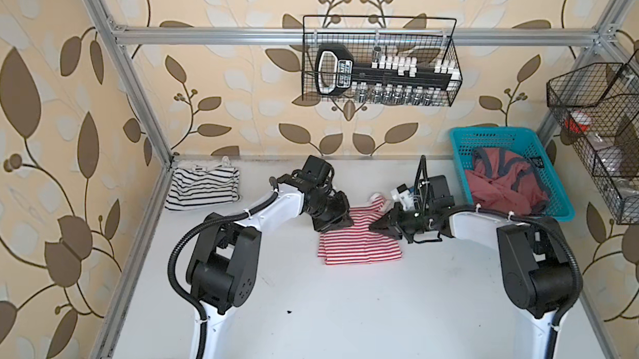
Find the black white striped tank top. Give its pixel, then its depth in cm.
(195, 185), 112.2 cm
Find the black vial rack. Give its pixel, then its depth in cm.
(390, 79), 84.9 cm
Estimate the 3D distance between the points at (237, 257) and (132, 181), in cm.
67.0
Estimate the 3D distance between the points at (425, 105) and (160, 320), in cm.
81.4
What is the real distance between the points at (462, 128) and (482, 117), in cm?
6.9
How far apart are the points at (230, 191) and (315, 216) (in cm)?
34.7
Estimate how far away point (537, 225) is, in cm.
61.2
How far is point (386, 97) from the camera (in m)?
0.90
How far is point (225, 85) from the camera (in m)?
1.06
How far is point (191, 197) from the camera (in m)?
1.10
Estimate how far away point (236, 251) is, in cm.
56.8
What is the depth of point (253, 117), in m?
1.15
